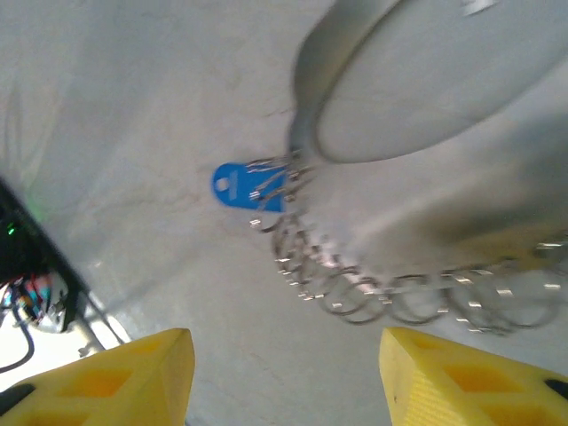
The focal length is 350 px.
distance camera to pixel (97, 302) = 30.4 centimetres
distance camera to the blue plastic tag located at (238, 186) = 16.9 centimetres
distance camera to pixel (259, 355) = 19.8 centimetres
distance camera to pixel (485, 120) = 11.6 centimetres
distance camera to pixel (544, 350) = 11.8 centimetres
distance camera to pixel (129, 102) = 22.7 centimetres
